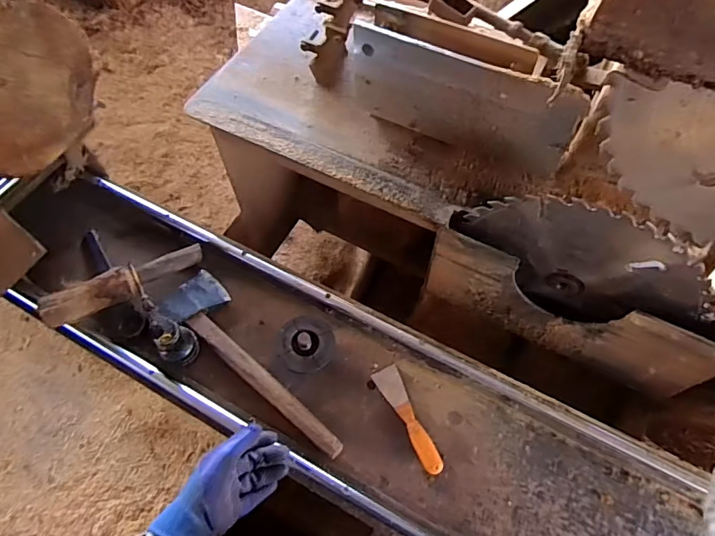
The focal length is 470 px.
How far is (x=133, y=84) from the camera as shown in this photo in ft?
7.361

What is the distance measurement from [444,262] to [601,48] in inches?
20.58

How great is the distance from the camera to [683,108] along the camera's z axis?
525mm

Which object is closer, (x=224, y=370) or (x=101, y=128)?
(x=224, y=370)

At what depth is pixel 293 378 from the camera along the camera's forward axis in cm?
86.5

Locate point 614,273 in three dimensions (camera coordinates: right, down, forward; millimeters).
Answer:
(438, 10, 806)

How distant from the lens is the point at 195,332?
0.880 meters

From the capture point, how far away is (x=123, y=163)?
1914 millimetres

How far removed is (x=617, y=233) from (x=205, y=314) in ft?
2.426

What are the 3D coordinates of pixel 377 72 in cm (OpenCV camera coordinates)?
(3.7, -36.1, 87.2)

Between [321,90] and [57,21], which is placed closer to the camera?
[57,21]

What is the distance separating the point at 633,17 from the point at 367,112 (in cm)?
61.0

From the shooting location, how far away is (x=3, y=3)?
0.729m

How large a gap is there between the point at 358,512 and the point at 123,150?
175.3 centimetres

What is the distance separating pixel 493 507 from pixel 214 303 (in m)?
0.619

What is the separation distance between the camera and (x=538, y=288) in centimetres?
92.2

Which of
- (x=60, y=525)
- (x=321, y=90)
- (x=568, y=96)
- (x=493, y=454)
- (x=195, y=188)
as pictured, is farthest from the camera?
(x=195, y=188)

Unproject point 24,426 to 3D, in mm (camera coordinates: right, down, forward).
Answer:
(-1032, 491, 1464)

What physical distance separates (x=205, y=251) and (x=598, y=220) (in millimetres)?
726

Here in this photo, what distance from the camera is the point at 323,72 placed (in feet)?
3.298

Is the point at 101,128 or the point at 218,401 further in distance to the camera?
the point at 101,128

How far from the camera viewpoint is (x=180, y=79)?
85.09 inches

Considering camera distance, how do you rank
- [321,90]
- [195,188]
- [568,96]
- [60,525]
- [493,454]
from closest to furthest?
[568,96]
[493,454]
[321,90]
[60,525]
[195,188]
